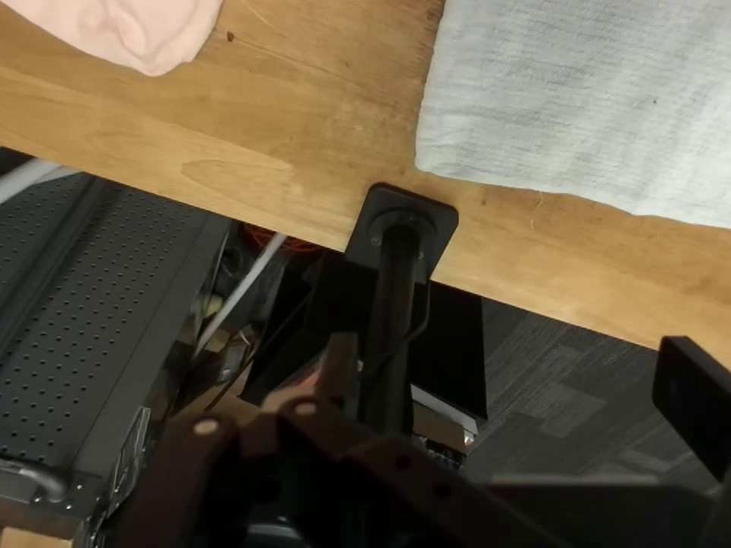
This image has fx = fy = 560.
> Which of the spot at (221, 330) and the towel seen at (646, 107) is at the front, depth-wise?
The towel seen at (646, 107)
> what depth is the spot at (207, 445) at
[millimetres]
~103 millimeters
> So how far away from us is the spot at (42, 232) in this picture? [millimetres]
~1089 millimeters
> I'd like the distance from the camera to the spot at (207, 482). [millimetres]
~95 millimeters
